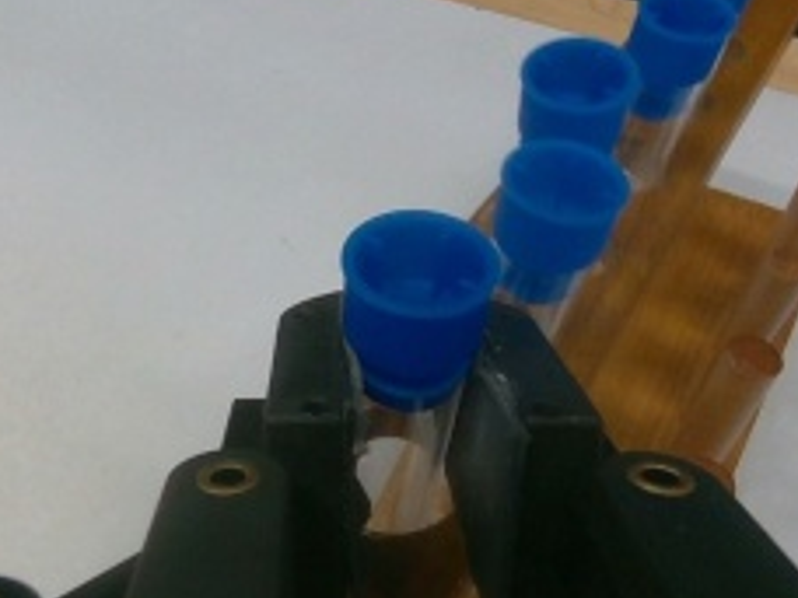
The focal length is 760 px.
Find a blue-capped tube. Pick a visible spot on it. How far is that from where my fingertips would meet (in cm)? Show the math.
Where the fingertips would meet: at (384, 365), depth ≈ 11.2 cm
Blue-capped tube: at (421, 264), depth ≈ 8.3 cm
Ahead = object depth − fingertip depth = 8.3 − 11.2 = -2.9 cm
Right of the fingertips ≈ 0.2 cm
Down from the fingertips ≈ -1.3 cm
Straight-line distance = √(ahead² + right² + down²) = √((-2.9)² + 0.2² + (-1.3)²) = 3.2 cm
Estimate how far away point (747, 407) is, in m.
0.14
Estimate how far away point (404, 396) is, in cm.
8.4
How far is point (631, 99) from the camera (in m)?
0.09
